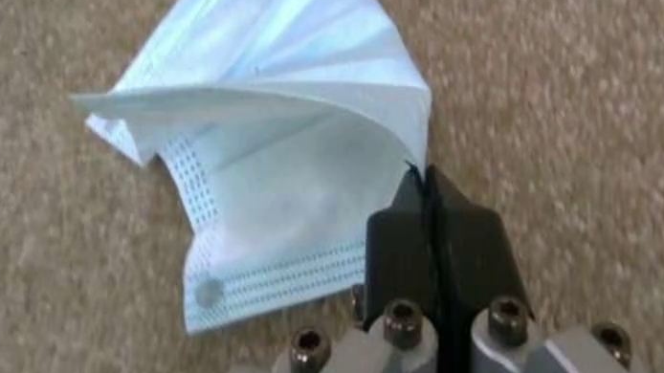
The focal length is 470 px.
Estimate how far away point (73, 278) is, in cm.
16.4
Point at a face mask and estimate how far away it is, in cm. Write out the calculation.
Position in the image: (276, 92)
Endpoints: (169, 168), (406, 50)
Span in the image = √((406 - 169)² + (168 - 50)²) = 265 px
Actual span ≈ 8.8 cm
Distance = focal length · actual span / span in the image = 470 · 8.8 / 265 = 15.6 cm
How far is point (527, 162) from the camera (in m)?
0.16
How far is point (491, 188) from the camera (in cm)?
15.6
